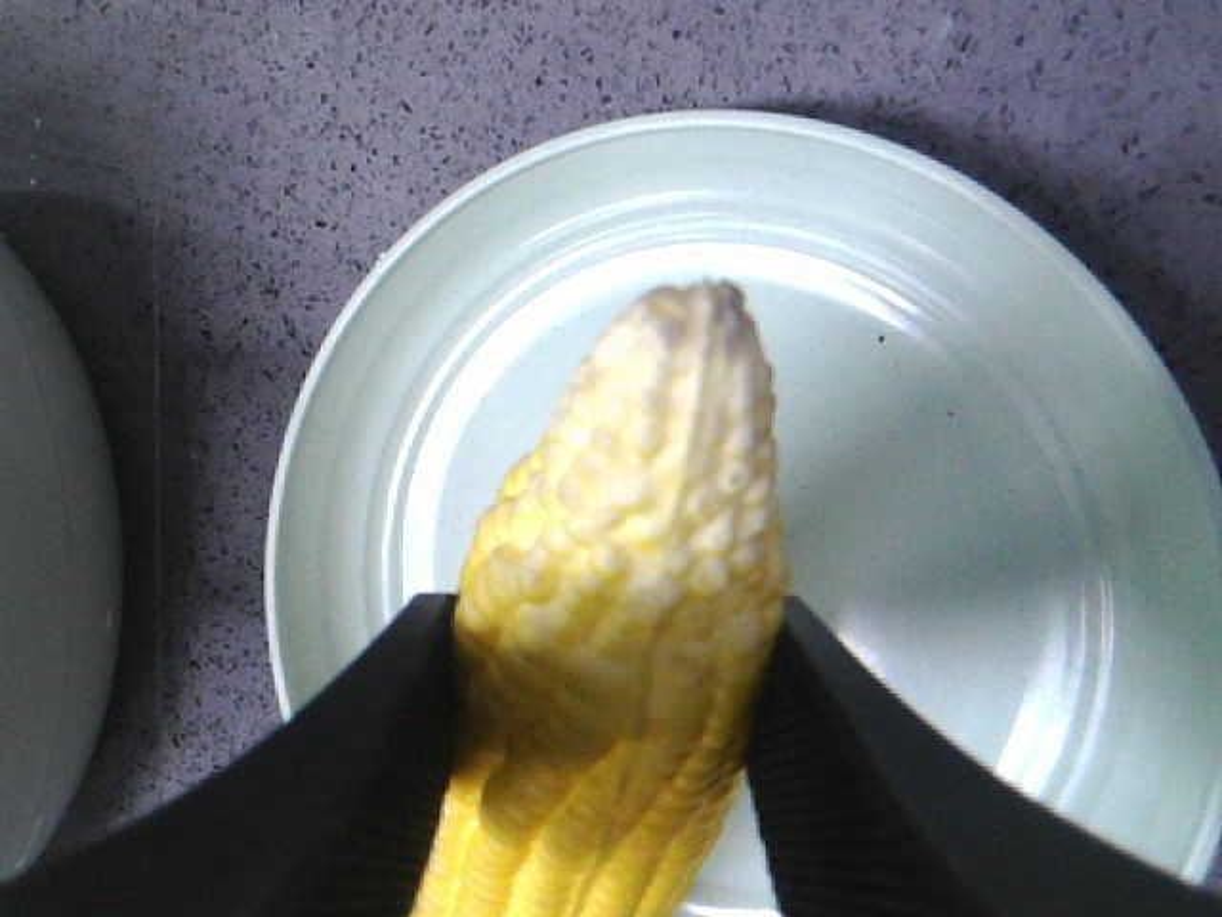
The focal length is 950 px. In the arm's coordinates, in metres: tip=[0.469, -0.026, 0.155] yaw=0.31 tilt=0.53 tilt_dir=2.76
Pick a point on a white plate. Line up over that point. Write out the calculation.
White plate: at (999, 482)
Going straight down, the gripper lands at: (613, 667)
Offset right in the picture ≈ 0.042 m
Offset up in the picture ≈ 0.019 m
Picture right, in the arm's axes = (cos(yaw), sin(yaw)) = (cos(0.31), sin(0.31)) = (0.952, 0.305)
Picture up, in the arm's axes = (-sin(yaw), cos(yaw)) = (-0.305, 0.952)
Move = offset right * picture right + offset up * picture up = 0.042 * (0.952, 0.305) + 0.019 * (-0.305, 0.952) = (0.034, 0.031) m
Target = tip + move = (0.469, -0.026) + (0.034, 0.031) = (0.503, 0.005) m
Length of the move = sqrt(0.034^2 + 0.031^2) = 0.046 m
Lined up to begin with (within 0.02 m)? 0.046 >= 0.02, so no
